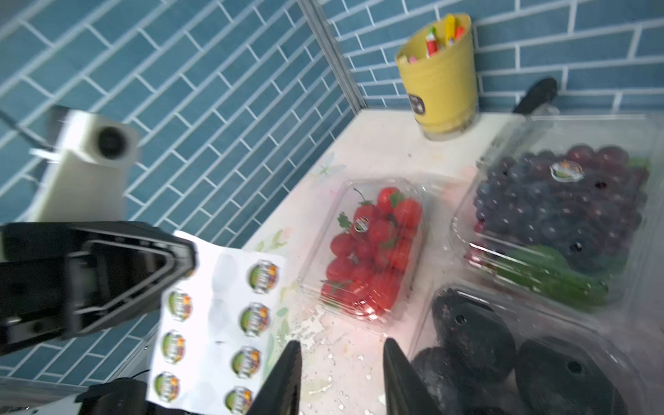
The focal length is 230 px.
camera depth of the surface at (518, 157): 27.6 cm.
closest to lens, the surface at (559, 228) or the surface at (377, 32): The surface at (559, 228).
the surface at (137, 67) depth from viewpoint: 45.2 cm.
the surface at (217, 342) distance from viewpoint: 14.8 cm.
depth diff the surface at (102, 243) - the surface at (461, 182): -24.7 cm.
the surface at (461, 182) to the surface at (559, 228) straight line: 18.4 cm.
